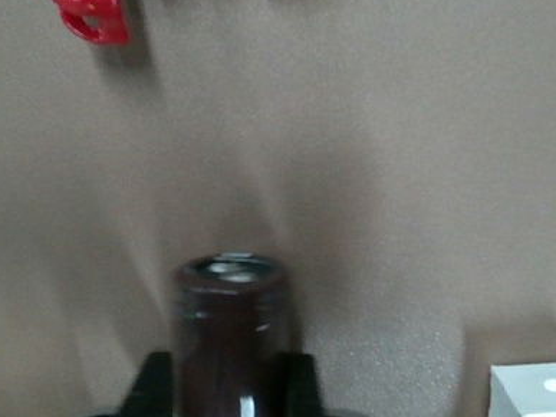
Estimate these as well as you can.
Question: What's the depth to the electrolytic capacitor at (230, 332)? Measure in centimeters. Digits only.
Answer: 13.4

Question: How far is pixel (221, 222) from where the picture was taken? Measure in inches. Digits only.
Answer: 6.2

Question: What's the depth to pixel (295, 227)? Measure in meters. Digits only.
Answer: 0.157

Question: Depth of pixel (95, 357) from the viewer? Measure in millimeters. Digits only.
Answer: 166

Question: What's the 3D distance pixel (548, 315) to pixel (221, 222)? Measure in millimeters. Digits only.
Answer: 98

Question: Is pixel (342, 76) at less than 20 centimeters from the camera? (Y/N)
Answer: Y

